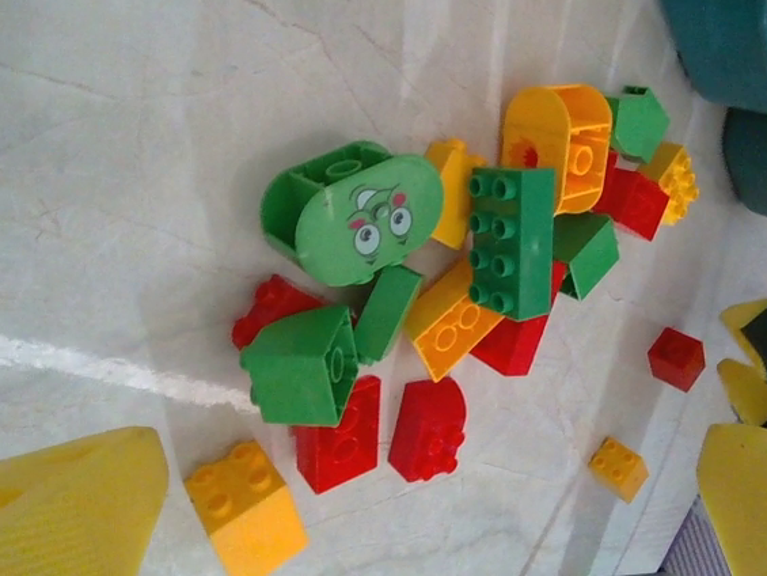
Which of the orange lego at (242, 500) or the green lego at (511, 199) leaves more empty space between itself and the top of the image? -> the orange lego
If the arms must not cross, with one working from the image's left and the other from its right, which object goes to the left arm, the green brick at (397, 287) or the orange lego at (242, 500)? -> the orange lego
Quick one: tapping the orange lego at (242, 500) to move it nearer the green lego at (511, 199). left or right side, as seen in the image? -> left
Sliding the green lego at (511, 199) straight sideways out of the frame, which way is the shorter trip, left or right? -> right
